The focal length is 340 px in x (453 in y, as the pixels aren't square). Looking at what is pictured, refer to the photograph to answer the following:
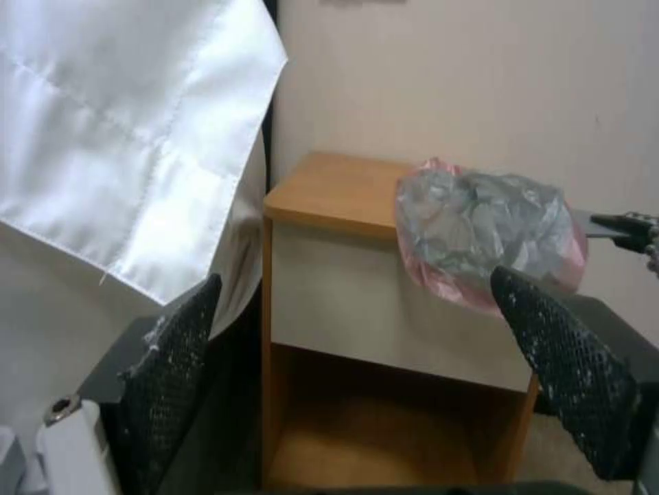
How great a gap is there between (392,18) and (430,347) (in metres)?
0.48

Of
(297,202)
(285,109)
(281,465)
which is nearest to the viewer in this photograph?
(297,202)

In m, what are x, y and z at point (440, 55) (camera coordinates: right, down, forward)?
(0.218, -0.291, 0.659)

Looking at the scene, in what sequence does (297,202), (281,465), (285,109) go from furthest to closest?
(285,109) → (281,465) → (297,202)

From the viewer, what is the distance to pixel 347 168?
2.071 ft

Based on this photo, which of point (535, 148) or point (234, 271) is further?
point (535, 148)

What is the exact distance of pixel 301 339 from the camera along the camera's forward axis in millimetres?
510

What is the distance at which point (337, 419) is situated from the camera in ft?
2.25

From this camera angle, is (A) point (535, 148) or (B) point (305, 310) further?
(A) point (535, 148)

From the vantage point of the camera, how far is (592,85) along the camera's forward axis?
642mm

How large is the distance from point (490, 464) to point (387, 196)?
1.284 feet

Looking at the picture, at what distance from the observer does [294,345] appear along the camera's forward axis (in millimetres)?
514

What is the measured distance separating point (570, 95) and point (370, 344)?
0.55 meters

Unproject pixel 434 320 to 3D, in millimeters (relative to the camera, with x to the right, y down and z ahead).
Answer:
(147, 72, 469)

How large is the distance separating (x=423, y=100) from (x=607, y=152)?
1.243 feet

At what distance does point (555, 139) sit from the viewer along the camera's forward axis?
2.222 feet

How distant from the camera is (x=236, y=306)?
0.52 m

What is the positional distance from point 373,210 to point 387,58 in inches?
13.04

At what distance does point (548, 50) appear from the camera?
2.082 feet

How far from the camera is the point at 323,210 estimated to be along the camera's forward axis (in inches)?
17.47

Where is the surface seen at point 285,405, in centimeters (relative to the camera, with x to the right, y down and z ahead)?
(-8.9, 23.0, 66.3)

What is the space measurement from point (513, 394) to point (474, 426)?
16.2cm
